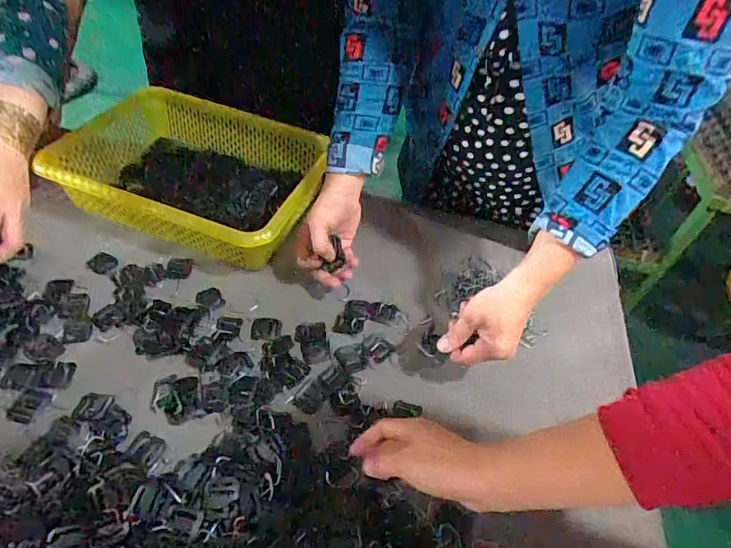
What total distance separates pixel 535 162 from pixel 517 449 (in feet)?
1.32

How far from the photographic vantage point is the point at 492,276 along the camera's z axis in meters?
0.68

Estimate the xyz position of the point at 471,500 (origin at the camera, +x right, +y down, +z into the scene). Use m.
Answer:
(0.079, 0.169, 0.345)

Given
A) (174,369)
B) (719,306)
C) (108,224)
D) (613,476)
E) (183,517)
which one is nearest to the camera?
(613,476)

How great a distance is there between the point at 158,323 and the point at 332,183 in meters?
0.28

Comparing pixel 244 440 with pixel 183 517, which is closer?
pixel 183 517

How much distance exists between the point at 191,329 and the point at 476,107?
1.509ft

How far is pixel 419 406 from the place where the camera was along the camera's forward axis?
0.53 metres

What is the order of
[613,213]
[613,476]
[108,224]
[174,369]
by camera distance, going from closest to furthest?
[613,476] < [613,213] < [174,369] < [108,224]

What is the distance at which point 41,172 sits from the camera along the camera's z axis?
0.61 meters

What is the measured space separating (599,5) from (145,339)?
0.60 metres

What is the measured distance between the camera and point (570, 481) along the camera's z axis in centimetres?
33.4

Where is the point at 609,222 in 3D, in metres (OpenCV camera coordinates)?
(0.242, -0.051, 0.457)

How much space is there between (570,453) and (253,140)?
0.65 m

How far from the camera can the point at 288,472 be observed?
0.46 m

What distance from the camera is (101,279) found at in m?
0.61

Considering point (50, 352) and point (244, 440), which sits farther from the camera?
point (50, 352)

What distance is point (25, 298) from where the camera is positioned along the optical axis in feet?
1.88

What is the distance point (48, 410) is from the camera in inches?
19.20

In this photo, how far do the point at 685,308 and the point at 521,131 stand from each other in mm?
1029

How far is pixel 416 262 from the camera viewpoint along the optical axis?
700mm

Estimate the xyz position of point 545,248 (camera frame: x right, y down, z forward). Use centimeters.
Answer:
(18.4, -2.6, 47.0)

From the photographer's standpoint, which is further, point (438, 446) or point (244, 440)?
point (244, 440)
